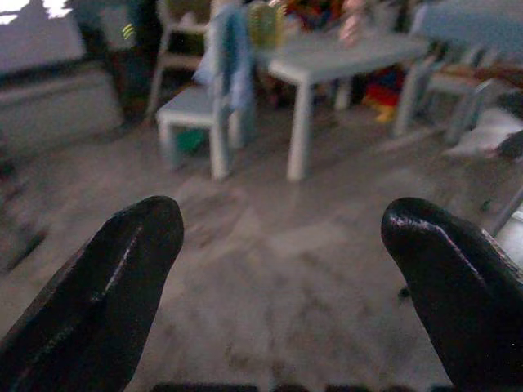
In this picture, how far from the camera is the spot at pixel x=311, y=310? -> That's 937 mm.
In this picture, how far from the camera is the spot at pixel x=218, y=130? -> That's 1322 mm.
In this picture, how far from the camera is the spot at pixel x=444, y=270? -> That's 75 mm.
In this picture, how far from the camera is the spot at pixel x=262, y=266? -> That's 1057 mm.
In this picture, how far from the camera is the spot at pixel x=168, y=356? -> That's 860 mm.
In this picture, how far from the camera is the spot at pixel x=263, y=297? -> That's 973 mm.
